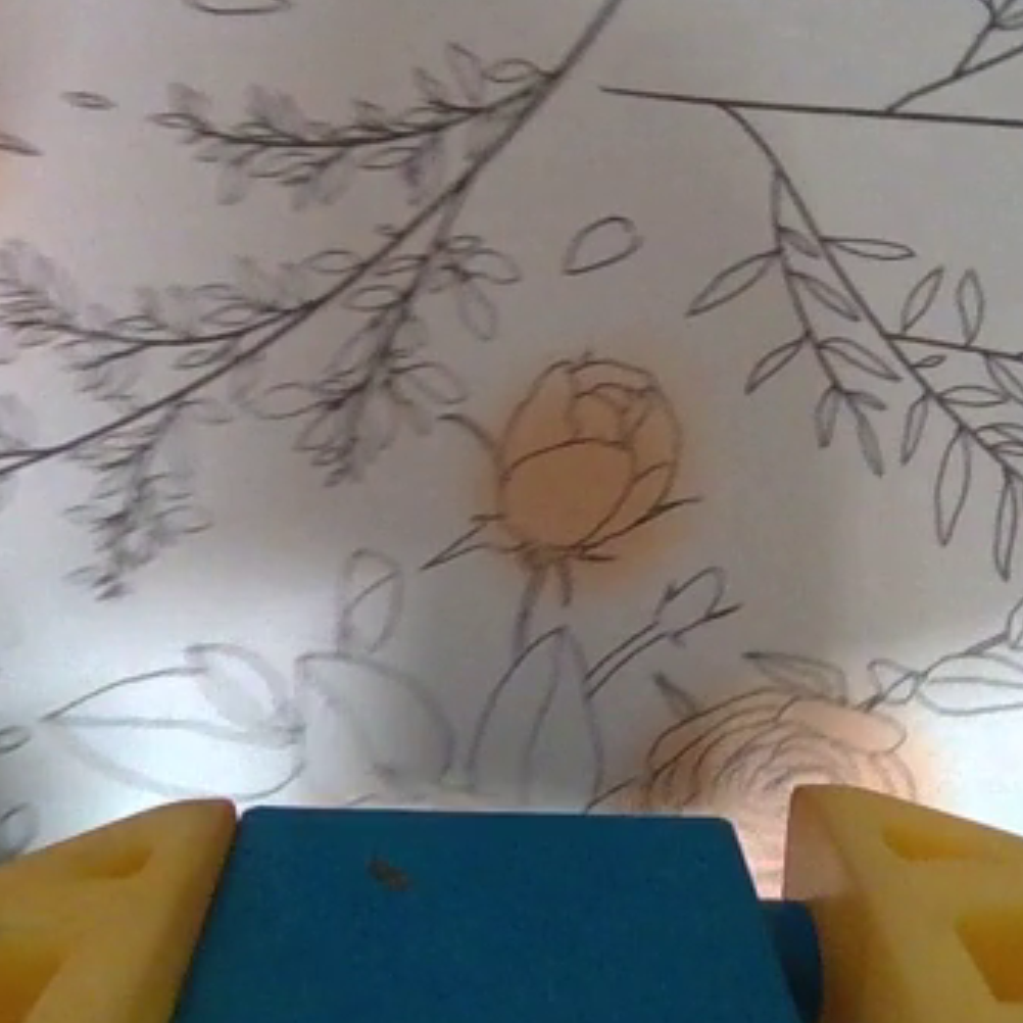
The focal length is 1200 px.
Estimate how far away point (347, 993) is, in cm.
7.5
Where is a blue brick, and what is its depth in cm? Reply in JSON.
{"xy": [454, 990], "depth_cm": 7.5}
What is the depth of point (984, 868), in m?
0.075
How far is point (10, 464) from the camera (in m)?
0.116
